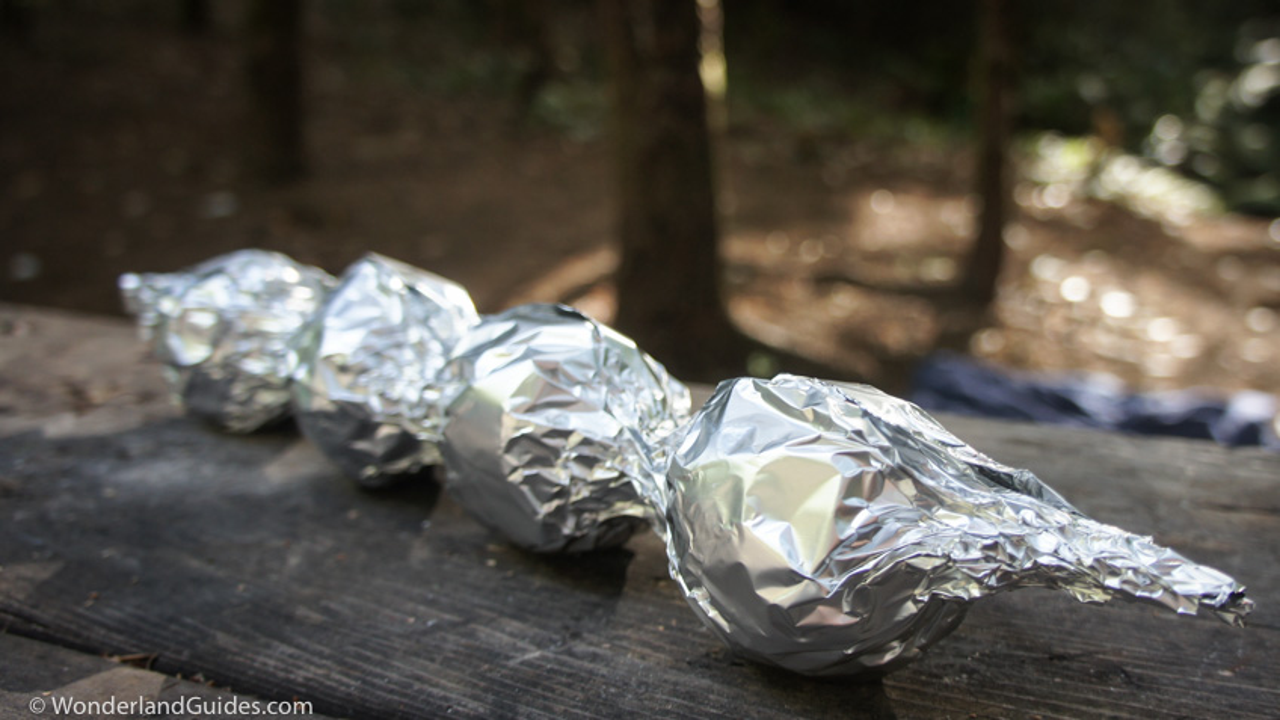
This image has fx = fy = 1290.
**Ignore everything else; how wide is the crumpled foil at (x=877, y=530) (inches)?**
2.7 inches

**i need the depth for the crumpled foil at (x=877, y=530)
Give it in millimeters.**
318 millimeters

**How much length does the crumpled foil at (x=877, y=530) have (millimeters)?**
145 millimeters

